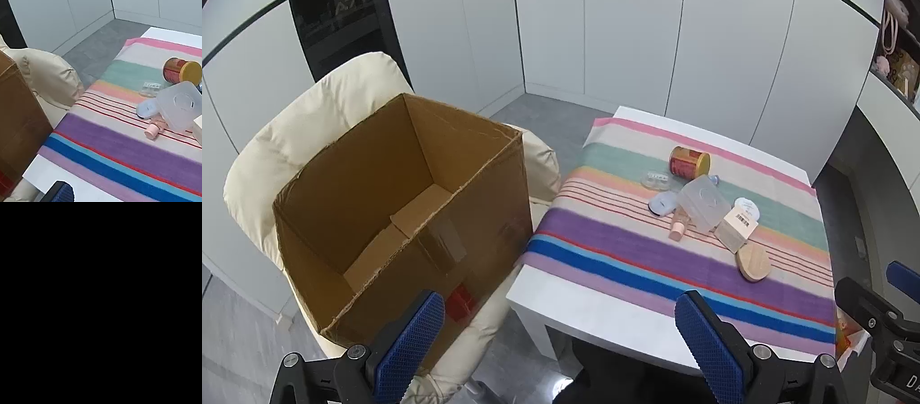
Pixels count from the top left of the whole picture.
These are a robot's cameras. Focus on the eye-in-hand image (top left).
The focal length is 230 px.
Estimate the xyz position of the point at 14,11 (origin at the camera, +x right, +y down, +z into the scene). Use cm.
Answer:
(-52.1, -49.5, 120.4)

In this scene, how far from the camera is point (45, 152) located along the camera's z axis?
454mm

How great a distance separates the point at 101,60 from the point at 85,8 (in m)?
0.436

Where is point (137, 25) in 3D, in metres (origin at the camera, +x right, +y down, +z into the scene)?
(0.242, -0.551, 1.635)

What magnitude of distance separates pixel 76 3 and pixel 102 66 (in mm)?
500

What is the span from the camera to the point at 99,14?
1675 mm

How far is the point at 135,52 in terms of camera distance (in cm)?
60.3

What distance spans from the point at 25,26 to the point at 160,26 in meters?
0.889

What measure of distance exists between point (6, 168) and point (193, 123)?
0.374 m

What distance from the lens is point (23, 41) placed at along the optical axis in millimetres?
1331

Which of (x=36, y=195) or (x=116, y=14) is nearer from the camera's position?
(x=36, y=195)

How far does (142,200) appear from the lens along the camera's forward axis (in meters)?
0.332

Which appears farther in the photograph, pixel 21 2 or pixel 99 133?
pixel 21 2

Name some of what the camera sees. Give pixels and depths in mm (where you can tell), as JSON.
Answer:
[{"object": "yellow lid", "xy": [182, 71], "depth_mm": 417}, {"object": "striped cloth", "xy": [130, 160], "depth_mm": 389}, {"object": "pink bottle", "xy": [154, 130], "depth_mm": 395}, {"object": "clear plastic box", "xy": [183, 105]}]

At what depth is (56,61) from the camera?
0.551 m

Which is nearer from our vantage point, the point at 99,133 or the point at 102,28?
the point at 99,133

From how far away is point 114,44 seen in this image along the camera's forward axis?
1522 millimetres

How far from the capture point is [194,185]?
0.322 meters
